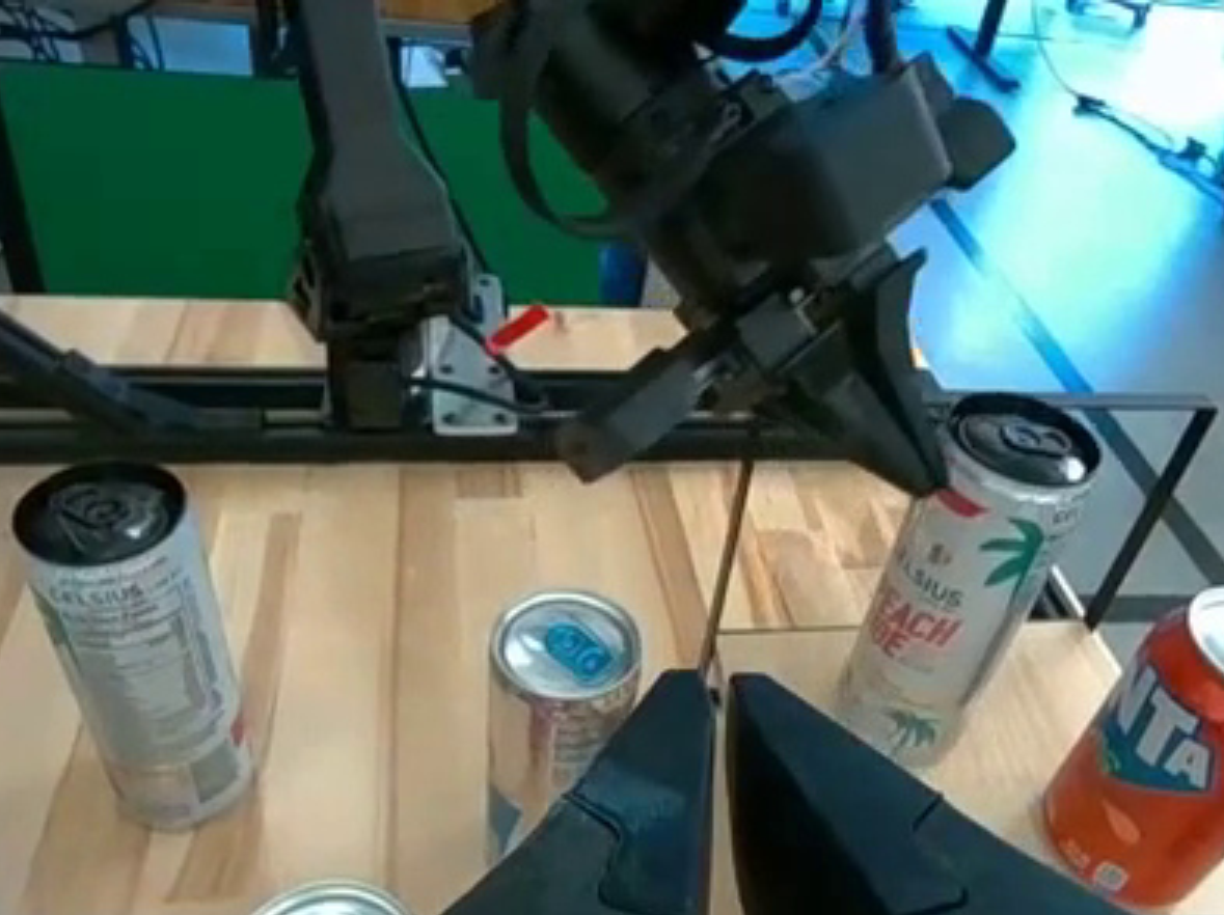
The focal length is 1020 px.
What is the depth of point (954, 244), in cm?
297.2
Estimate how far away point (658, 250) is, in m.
0.323
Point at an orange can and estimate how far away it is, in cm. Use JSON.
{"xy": [1219, 720], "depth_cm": 32.8}
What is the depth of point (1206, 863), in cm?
37.2
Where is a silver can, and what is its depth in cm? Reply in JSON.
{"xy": [982, 533], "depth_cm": 35.8}
